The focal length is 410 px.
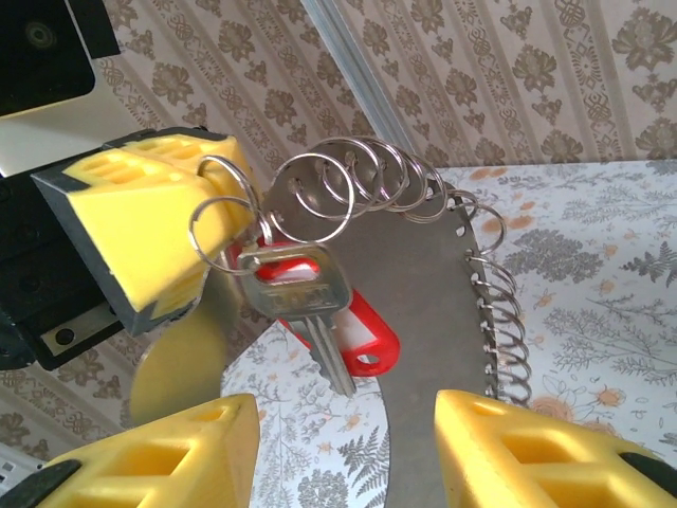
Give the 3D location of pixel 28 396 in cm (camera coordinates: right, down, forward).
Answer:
(-50.2, 22.8, 65.3)

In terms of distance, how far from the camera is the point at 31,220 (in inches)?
5.42

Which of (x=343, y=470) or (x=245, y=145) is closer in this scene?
(x=343, y=470)

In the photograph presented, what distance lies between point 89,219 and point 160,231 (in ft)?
0.06

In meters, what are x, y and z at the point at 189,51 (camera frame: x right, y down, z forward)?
(-0.260, -0.347, 0.703)

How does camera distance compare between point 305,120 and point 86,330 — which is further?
point 305,120

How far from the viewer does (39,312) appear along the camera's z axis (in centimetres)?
14.4

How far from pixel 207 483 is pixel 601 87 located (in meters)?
0.65

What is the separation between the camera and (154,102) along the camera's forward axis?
68.8cm

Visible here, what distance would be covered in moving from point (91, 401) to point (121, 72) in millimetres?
552

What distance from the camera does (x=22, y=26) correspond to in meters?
0.13

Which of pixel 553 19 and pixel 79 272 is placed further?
pixel 553 19

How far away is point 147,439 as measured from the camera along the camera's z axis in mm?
70

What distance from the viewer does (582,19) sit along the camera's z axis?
1.645 feet

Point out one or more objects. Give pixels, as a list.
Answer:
- grey-brown metal keyring [423,286]

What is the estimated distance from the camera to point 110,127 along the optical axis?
15.9 centimetres

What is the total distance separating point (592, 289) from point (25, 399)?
2.716 feet

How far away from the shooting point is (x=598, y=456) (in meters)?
0.06
